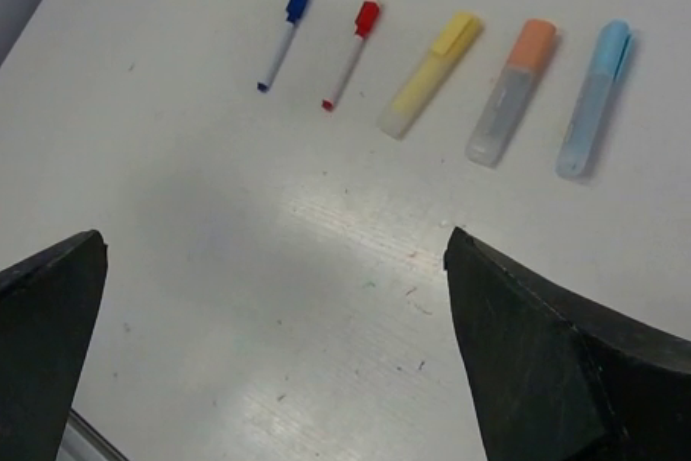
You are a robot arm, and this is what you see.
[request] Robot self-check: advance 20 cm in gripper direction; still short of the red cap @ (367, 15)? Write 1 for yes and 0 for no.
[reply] 1
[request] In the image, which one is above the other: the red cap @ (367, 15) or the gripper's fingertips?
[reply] the red cap @ (367, 15)
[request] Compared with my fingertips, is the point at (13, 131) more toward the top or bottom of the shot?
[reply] top
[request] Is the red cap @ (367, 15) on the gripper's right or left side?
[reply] right
